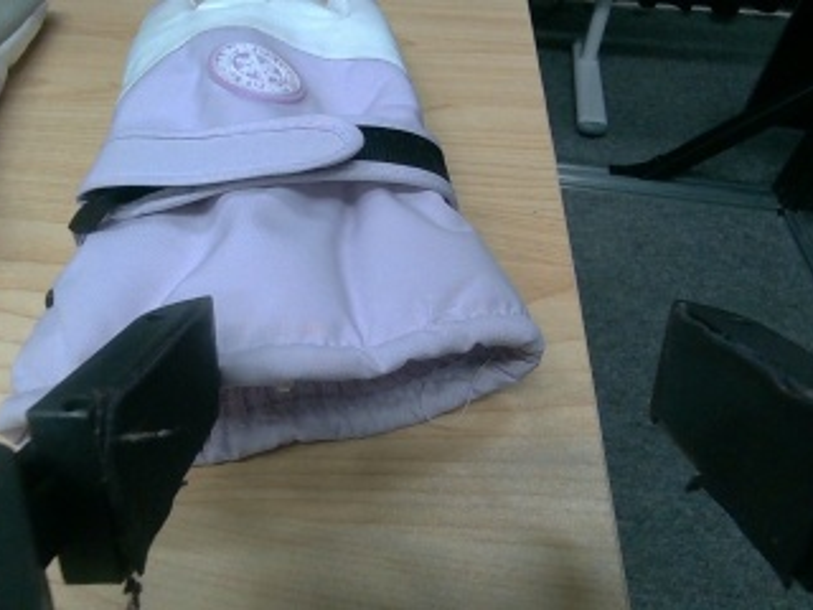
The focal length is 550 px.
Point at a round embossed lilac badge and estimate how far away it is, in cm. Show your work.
Position in the image: (252, 69)
Opposite edges: (211, 58), (302, 84)
Size in the image = sqrt((302 - 211)**2 + (84 - 58)**2) = 95 px
Physical size ~ 3.0 cm
Depth = focal length * physical size / size in the image = 550 * 3.0 / 95 = 17.4 cm
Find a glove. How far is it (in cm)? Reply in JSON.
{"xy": [268, 196], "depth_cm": 11.5}
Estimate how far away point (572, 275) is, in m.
0.169
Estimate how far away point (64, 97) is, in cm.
24.0
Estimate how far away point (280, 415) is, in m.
0.128
